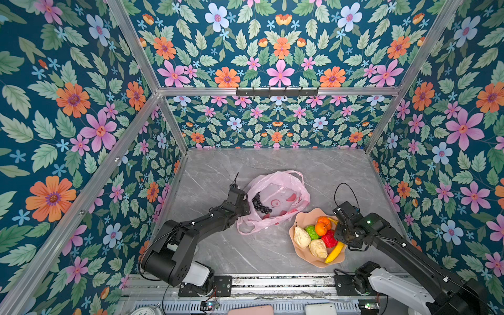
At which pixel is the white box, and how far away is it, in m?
(327, 308), 0.689 m
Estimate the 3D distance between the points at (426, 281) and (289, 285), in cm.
47.5
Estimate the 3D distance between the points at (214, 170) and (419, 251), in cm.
96.3
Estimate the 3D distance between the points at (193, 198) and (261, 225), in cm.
41.0
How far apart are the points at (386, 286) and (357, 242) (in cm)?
15.1
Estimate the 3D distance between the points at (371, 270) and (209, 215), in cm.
57.4
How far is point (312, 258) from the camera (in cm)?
79.4
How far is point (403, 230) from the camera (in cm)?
95.4
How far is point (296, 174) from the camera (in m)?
0.985
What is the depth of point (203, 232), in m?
0.546
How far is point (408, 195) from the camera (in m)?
0.936
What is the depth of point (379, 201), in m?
0.998
